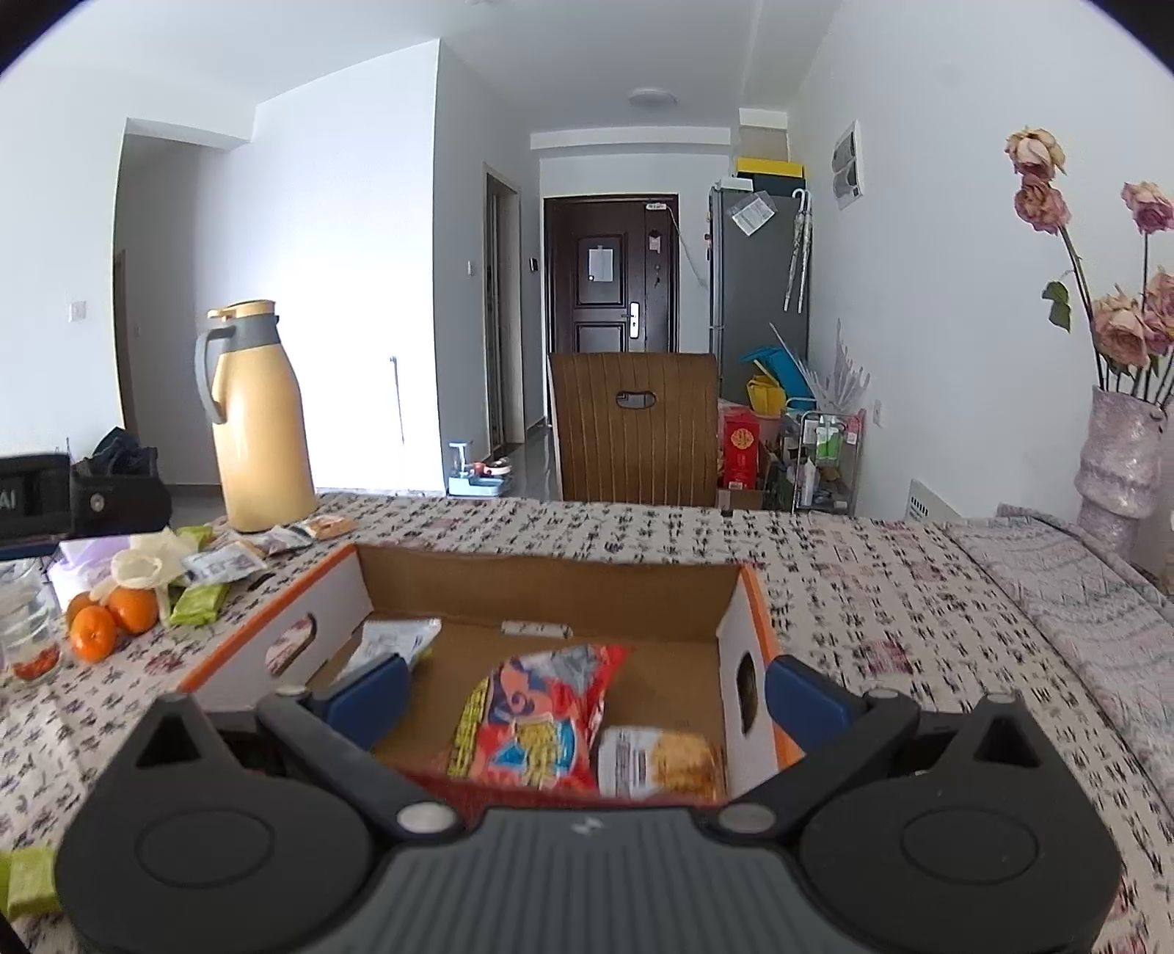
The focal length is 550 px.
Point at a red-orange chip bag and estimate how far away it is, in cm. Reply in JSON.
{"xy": [527, 726], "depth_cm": 29.9}
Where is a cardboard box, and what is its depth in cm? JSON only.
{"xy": [695, 627], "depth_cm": 42.5}
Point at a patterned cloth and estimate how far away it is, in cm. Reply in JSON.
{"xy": [870, 601], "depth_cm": 48.3}
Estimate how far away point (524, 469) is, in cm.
363.9
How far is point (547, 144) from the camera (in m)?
3.83
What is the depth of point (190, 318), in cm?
280.9
